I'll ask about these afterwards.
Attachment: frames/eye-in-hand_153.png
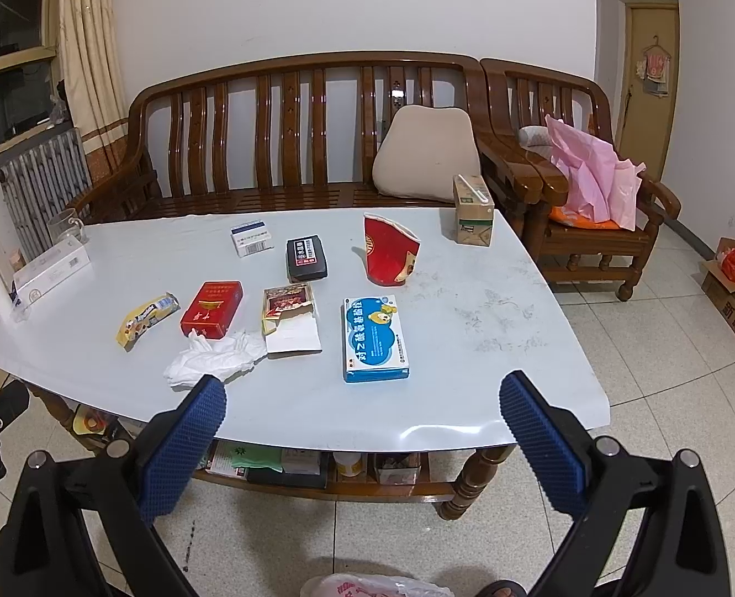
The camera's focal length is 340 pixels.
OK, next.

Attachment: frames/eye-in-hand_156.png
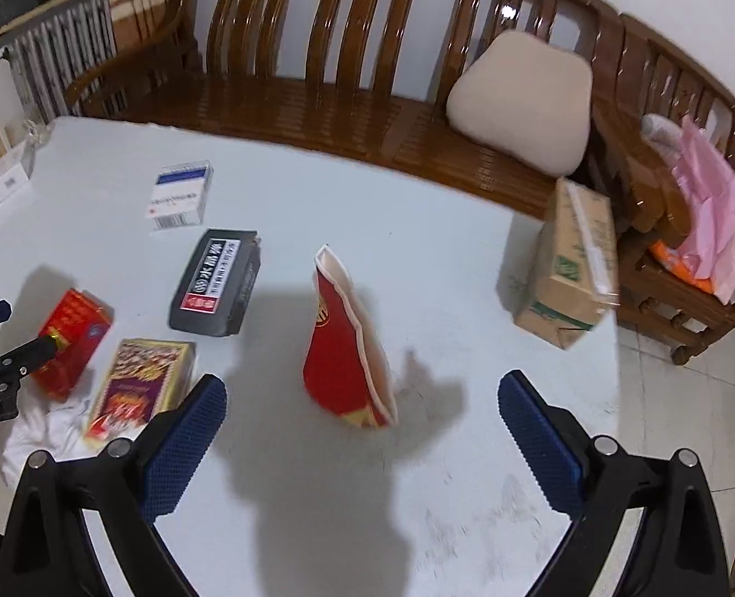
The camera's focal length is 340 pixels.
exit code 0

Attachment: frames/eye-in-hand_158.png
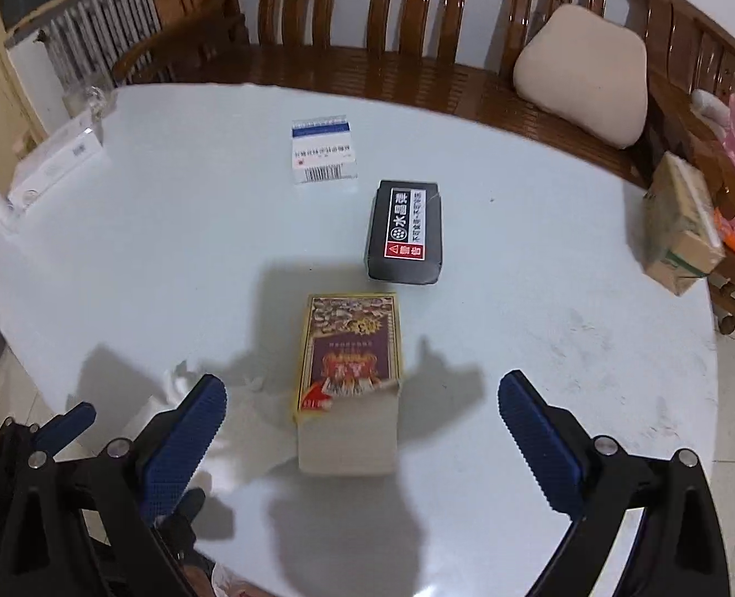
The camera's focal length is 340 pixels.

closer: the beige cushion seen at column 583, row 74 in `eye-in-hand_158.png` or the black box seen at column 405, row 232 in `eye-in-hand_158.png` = the black box
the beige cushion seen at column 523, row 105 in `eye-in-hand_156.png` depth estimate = 73.5 cm
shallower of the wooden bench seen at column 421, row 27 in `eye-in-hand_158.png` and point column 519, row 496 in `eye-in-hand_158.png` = point column 519, row 496 in `eye-in-hand_158.png`
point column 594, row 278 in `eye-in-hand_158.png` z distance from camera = 25.1 cm
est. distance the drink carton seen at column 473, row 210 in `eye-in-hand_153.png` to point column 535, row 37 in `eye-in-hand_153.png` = 138.7 cm
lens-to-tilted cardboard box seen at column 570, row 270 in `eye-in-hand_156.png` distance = 20.0 cm
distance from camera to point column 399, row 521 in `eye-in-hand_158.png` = 17.3 cm
